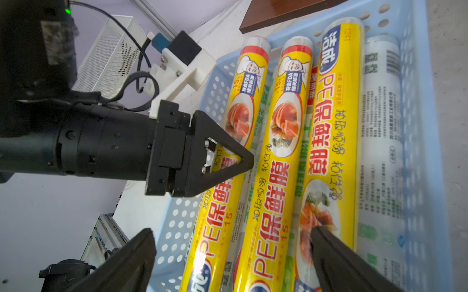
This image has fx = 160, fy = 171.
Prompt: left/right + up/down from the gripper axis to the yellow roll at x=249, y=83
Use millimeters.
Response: 21 mm right / 58 mm up

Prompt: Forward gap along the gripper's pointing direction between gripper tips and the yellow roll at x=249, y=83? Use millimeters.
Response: 153 mm

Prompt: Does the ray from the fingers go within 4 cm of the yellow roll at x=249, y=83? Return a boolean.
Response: false

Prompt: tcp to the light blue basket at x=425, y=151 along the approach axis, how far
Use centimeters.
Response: 2.5 cm

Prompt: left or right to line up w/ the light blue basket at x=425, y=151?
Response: right

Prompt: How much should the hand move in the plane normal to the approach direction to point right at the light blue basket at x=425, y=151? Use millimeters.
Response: 117 mm right / 39 mm up

